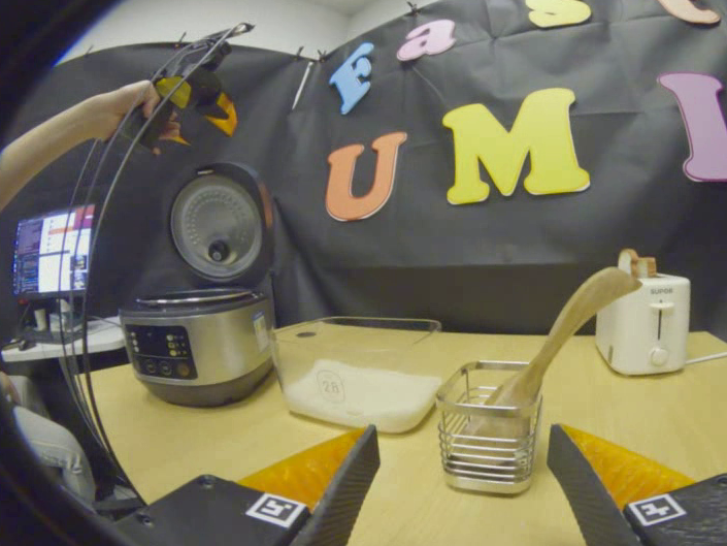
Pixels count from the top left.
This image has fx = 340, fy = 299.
Where along the depth axis is the spot at (x=723, y=321), counting from the camera? (in millimetres) Digits only.
Answer:
391
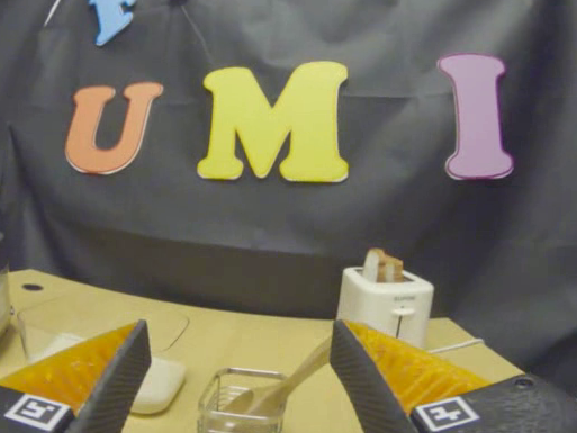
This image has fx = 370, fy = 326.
Where along the depth axis is the spot at (x=511, y=220), counting from the camera? (in millimetres) Digits only.
Answer:
699
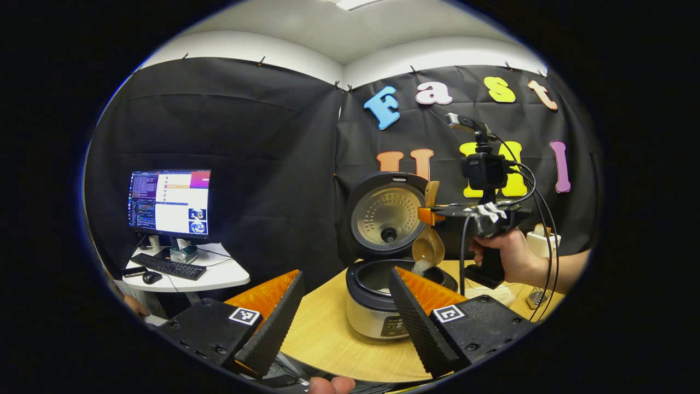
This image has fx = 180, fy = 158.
Where along the depth axis is the spot at (x=364, y=158), counting from the camera? (in millimetres) Digits only.
Answer:
986
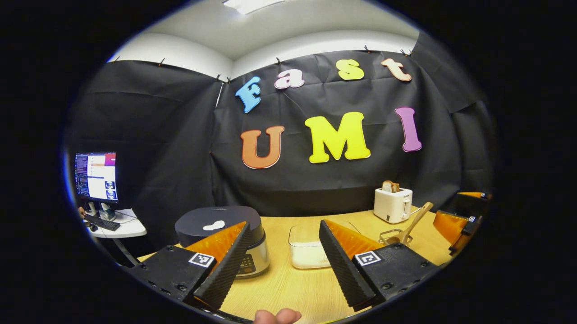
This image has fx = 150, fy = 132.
Where along the depth axis is the spot at (x=208, y=183), counting from the camera? (in millimetres) Digits only.
Answer:
912
